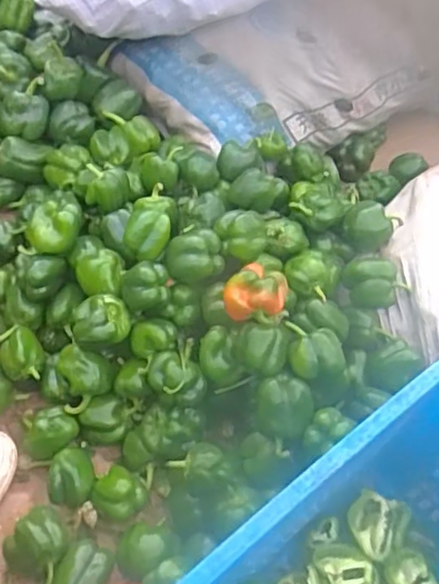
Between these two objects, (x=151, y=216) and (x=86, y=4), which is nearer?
(x=151, y=216)

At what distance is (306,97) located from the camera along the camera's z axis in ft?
3.416

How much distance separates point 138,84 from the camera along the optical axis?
104.7 cm

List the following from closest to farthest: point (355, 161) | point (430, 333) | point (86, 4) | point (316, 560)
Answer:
point (316, 560), point (430, 333), point (86, 4), point (355, 161)

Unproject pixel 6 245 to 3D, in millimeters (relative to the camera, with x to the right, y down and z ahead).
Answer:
(-340, -74, 934)

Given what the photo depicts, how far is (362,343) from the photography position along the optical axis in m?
0.809

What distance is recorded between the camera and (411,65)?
1.078 m

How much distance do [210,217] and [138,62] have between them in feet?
1.346

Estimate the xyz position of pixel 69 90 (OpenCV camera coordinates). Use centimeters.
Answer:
(-25.6, -34.3, 97.8)

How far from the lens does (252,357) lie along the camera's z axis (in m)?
0.714

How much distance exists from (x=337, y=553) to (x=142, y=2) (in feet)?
2.559

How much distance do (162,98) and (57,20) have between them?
9.48 inches

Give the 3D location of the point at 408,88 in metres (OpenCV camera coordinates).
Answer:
(0.353, -0.383, 1.127)

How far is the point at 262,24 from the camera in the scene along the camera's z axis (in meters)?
1.002

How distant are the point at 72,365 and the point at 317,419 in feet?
0.988

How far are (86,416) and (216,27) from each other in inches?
26.25

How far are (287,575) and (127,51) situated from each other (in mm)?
852

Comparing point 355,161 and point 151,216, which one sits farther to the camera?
point 355,161

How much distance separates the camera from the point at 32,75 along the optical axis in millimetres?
1003

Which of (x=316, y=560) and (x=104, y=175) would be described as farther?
(x=104, y=175)

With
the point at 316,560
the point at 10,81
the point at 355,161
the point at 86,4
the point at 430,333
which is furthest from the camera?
the point at 355,161

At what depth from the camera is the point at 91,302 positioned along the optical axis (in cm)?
75.5

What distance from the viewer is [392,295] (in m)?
0.801
